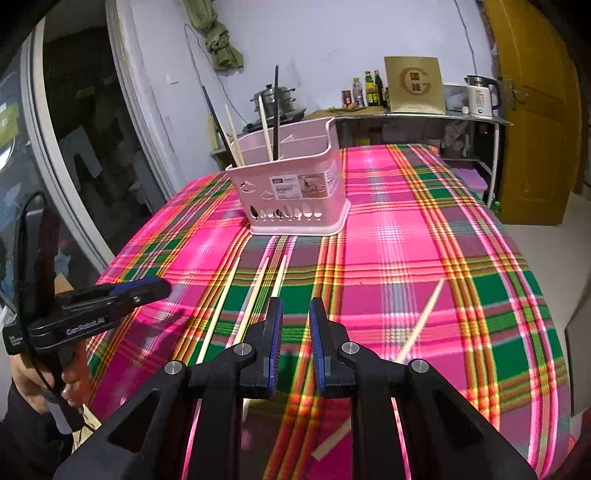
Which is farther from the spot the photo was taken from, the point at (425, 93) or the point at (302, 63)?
point at (302, 63)
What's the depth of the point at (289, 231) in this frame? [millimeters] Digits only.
321
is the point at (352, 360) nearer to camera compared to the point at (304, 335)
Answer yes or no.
yes
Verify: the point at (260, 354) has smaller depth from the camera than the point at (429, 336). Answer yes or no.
yes
